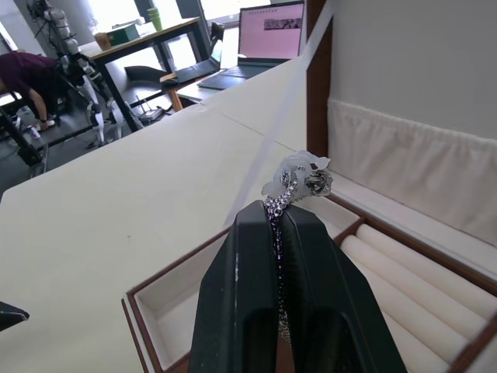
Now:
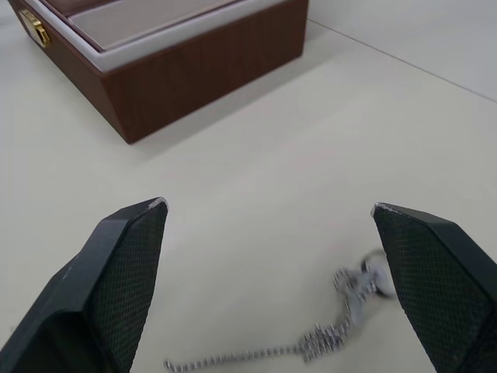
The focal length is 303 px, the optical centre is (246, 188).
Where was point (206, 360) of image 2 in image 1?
out of view
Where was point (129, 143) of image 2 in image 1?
out of view
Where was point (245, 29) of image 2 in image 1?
out of view
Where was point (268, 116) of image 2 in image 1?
out of view
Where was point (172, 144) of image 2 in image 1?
out of view
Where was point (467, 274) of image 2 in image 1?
on the gripper
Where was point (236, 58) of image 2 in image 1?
out of view
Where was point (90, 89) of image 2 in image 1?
out of view
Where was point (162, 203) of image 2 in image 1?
on the gripper
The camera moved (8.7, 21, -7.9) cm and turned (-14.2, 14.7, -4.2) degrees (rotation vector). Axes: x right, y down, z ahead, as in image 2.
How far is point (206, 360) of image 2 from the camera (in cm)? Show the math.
In image 1: out of view, so can't triangulate
Depth: about 11.7 cm
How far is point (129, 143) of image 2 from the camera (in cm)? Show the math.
In image 1: out of view, so can't triangulate
Depth: about 19.7 cm
